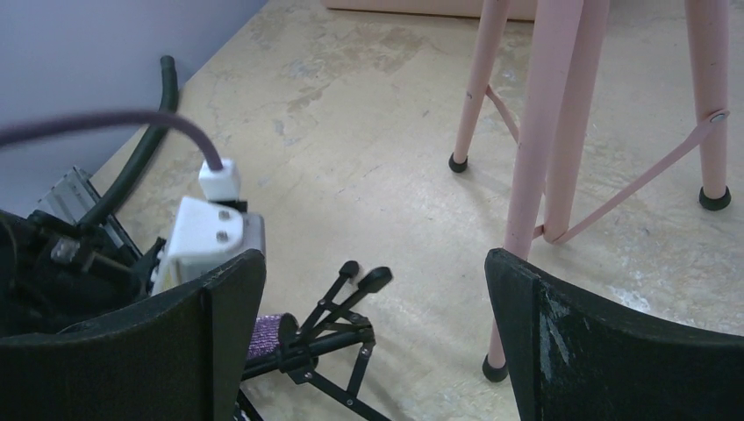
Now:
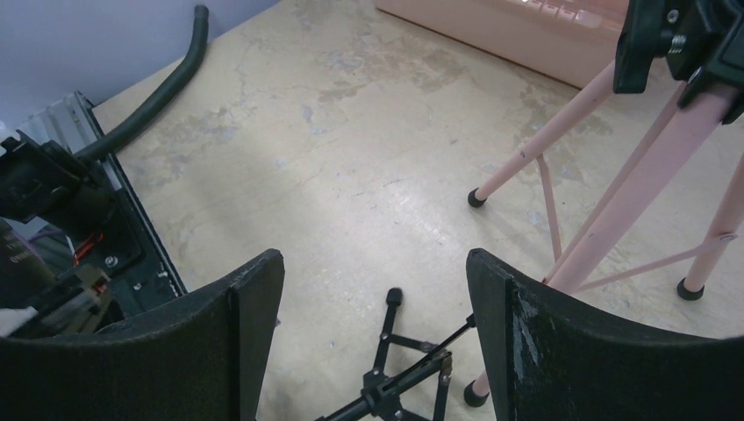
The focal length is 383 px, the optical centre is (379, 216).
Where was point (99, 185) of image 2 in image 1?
[101, 247]
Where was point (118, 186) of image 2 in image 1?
[120, 243]
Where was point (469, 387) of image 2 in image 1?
[486, 359]
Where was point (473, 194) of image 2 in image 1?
[452, 158]
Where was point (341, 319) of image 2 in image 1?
hidden
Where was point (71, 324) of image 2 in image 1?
moved
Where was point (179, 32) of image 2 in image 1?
[152, 86]
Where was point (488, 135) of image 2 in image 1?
[459, 97]
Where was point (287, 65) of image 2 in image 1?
[253, 87]
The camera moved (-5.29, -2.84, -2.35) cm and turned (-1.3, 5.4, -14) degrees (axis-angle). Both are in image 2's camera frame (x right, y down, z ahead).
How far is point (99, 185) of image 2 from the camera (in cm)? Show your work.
In image 1: (101, 247)
Lens distortion: small
Corrected for the turn = (101, 247) rotated by (1.3, -5.4, 14) degrees = (44, 162)
Shift in x = 44 - 99 = -55 px
Pixels from centre = 44 - 379 = -335 px
Depth = (focal length * move right - pixels from centre * move ahead) / shift = (383 * (-5.29) - (-335) * (-2.35)) / (-55) = (-2026.07 - 787.25) / (-55) = -2813.32 / (-55) = 51.2 cm
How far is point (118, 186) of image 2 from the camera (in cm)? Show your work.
In image 1: (120, 243)
Lens distortion: small
Corrected for the turn = (120, 243) rotated by (1.3, -5.4, 14) degrees = (66, 163)
Shift in x = 66 - 118 = -52 px
Pixels from centre = 66 - 379 = -313 px
Depth = (focal length * move right - pixels from centre * move ahead) / shift = (383 * (-5.29) - (-313) * (-2.35)) / (-52) = (-2026.07 - 735.55) / (-52) = -2761.62 / (-52) = 53.1 cm
